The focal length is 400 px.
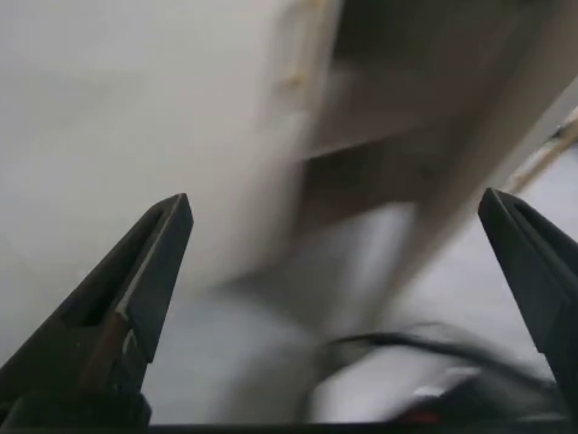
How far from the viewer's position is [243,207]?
571mm

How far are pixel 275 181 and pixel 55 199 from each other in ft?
0.88

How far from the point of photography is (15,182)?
344 millimetres

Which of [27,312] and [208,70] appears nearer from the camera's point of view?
[208,70]

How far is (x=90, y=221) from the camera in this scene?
0.43 m

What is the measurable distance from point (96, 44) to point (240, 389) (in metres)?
0.66

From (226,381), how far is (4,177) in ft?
1.86

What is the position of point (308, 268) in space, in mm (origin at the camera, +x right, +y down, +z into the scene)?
(48, 121, 931)

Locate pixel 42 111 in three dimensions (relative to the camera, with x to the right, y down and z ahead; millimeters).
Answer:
(-185, -79, 305)

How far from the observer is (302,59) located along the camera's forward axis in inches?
15.51

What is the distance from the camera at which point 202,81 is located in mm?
355

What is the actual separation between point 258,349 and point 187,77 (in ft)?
1.99

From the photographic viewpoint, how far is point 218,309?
0.84 meters

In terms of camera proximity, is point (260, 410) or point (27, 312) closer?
point (27, 312)

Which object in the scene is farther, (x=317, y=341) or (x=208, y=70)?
(x=317, y=341)

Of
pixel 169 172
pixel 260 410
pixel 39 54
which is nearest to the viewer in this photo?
pixel 39 54

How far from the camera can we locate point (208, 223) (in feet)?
1.83

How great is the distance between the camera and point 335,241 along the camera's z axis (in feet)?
3.23

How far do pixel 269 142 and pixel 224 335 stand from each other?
0.48 m

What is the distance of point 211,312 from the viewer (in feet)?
2.73

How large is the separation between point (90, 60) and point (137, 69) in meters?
0.03

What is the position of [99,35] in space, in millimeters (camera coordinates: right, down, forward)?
(-132, -126, 280)

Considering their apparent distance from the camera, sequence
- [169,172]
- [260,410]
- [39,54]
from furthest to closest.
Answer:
[260,410]
[169,172]
[39,54]
